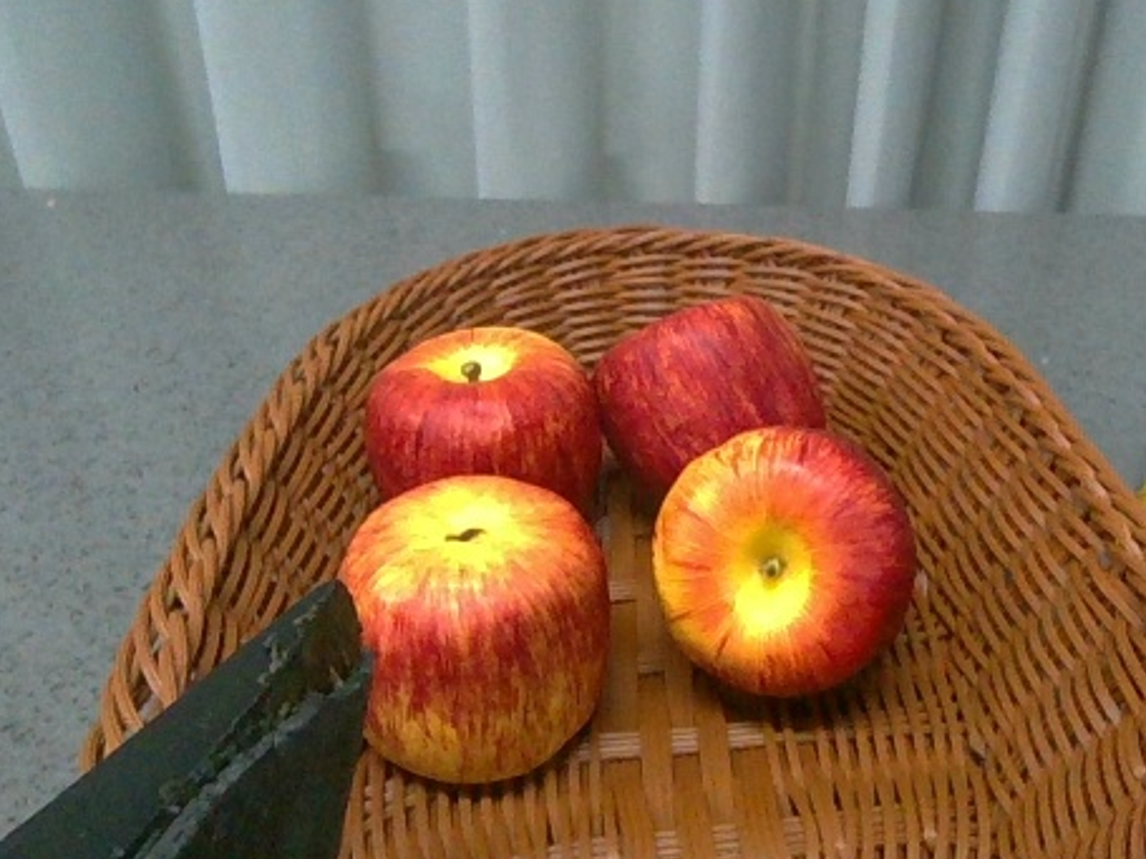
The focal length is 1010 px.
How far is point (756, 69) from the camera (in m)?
0.618
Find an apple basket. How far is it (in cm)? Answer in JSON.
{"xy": [1001, 804], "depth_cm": 24.4}
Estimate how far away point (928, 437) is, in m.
0.345
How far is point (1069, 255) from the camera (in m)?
0.585
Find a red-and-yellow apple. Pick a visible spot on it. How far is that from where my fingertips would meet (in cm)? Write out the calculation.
Where the fingertips would meet: pixel (760, 597), depth: about 10.2 cm
Red-and-yellow apple: pixel (479, 401), depth: about 28.5 cm
Ahead = object depth - fingertip depth = 28.5 - 10.2 = 18.3 cm
Right of the fingertips: about -6.3 cm
Down from the fingertips: about -1.7 cm
Straight-line distance = sqrt(ahead^2 + right^2 + down^2) = sqrt(18.3^2 + (-6.3)^2 + (-1.7)^2) = 19.4 cm
